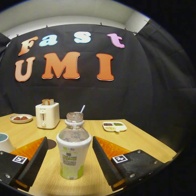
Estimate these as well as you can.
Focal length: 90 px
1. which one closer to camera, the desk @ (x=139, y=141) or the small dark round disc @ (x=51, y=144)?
small dark round disc
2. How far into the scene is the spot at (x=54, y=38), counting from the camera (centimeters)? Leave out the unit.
65.6
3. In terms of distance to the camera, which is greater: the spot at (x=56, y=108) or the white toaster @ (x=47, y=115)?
spot at (x=56, y=108)
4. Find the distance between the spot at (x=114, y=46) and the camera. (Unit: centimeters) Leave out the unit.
75.3
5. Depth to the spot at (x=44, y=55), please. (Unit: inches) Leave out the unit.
25.0
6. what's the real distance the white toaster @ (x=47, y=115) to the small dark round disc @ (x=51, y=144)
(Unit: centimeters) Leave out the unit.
18.2
